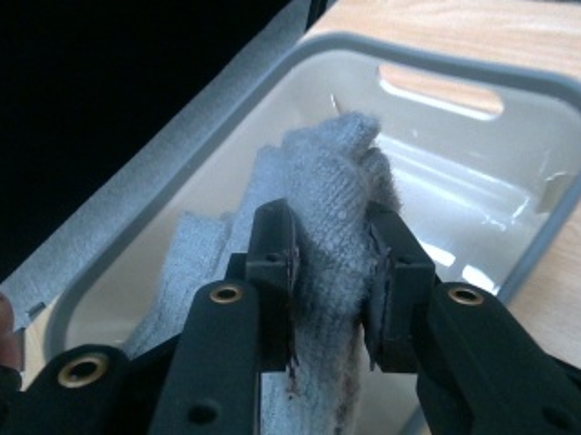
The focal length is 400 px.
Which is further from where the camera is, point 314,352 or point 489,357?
point 314,352

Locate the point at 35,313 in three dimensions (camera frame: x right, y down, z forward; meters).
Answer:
(-0.241, 0.091, 0.367)

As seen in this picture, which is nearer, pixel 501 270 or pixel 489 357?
pixel 489 357

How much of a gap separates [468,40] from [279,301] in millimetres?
345

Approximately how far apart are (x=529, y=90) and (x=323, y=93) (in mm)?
142

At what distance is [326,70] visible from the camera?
28.3 cm

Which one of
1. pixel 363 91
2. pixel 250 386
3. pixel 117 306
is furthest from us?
pixel 363 91

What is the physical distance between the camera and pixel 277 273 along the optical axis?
0.250 ft

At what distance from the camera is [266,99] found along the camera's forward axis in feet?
0.902

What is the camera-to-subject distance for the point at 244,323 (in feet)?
0.211

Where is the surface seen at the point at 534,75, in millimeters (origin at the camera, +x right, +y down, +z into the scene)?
(116, -68, 189)

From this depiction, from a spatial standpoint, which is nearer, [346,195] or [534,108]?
[346,195]

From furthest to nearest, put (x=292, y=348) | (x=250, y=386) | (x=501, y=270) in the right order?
(x=501, y=270) > (x=292, y=348) > (x=250, y=386)

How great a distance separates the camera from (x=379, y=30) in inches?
15.19

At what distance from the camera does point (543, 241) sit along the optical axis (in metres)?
0.151

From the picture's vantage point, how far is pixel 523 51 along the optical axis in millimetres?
310

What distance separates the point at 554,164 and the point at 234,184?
0.638 feet

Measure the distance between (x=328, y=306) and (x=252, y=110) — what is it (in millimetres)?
207

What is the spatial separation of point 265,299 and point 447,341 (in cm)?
3.3

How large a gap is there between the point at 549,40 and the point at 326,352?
1.090 ft

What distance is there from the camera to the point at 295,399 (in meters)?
0.099

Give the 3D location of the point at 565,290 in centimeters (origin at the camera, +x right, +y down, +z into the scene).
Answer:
(15.0, 4.0, 21.7)

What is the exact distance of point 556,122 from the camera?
19.5 cm
